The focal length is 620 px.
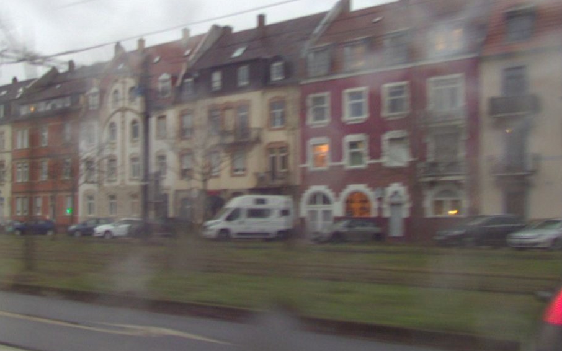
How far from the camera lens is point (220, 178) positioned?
4829cm

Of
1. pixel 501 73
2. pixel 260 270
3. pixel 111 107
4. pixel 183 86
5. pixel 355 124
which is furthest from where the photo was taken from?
pixel 111 107

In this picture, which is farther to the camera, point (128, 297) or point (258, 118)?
point (258, 118)

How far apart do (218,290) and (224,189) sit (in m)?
37.8

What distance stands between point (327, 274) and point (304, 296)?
6.01 m

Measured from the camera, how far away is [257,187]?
46591 millimetres

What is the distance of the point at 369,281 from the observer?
1396cm

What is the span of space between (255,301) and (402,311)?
6.58 feet

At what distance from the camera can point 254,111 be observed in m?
47.6

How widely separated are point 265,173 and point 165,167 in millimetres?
10153

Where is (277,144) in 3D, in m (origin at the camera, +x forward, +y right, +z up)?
(46.72, -0.34, 2.21)

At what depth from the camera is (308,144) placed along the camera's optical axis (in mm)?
45510

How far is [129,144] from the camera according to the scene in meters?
54.5

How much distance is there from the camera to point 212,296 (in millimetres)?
9703

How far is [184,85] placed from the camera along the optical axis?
51828mm

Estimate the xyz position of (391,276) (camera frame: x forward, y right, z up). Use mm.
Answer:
(14865, 2473, -2285)

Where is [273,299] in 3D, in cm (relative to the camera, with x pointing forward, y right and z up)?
(920, -13, -178)

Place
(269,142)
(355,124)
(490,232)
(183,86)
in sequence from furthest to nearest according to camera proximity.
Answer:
1. (183,86)
2. (269,142)
3. (355,124)
4. (490,232)

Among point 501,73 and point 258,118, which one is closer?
point 501,73

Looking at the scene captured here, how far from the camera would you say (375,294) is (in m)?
10.1

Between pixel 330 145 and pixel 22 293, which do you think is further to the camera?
pixel 330 145

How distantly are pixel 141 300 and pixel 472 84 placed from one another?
34371 mm

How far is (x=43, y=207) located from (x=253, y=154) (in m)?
26.3
